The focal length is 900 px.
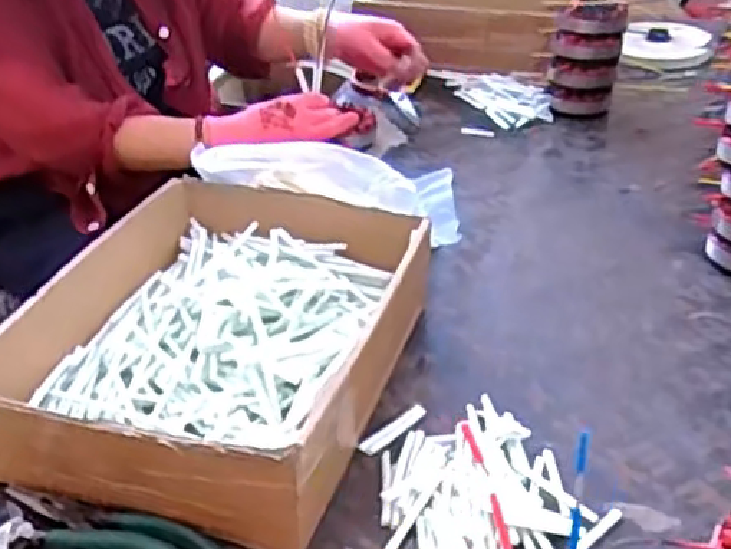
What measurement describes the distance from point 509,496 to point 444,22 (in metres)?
0.840

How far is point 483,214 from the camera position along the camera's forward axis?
36.91 inches

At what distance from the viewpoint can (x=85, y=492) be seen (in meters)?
0.569

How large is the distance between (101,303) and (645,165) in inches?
25.87

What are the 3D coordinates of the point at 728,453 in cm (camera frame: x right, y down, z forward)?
(25.9, 12.8, 64.8)

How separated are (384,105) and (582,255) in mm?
410

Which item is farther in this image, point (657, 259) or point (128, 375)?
point (657, 259)

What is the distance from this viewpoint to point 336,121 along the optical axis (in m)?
1.036

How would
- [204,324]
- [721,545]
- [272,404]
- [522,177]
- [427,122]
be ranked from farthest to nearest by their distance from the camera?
1. [427,122]
2. [522,177]
3. [204,324]
4. [272,404]
5. [721,545]

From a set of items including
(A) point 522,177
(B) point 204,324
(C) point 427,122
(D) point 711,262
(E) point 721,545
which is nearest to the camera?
(E) point 721,545

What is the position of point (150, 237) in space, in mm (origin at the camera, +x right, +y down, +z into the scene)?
(-186, -32, 767)

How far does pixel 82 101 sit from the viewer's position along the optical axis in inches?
39.71

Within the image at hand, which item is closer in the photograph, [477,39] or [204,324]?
[204,324]

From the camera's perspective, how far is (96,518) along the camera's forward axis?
0.559 metres

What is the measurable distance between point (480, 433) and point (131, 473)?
9.41 inches

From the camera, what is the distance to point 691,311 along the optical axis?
2.598 ft

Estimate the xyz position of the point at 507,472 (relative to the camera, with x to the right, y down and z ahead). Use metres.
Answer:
(0.095, 0.133, 0.605)

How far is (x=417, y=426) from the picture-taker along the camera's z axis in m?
0.655

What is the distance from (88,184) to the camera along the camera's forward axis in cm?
100.4

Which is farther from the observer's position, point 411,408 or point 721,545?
point 411,408

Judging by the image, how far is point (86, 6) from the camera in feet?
3.428

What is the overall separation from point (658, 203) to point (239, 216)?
1.508 feet

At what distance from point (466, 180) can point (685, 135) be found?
1.037 feet
